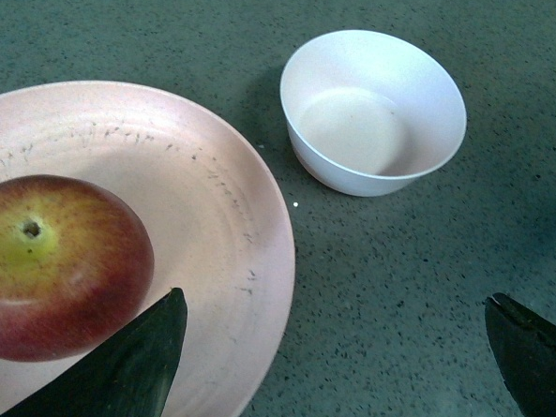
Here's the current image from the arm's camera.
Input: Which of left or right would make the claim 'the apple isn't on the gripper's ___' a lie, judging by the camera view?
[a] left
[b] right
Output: a
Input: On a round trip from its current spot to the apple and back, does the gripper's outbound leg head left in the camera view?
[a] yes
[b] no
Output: a
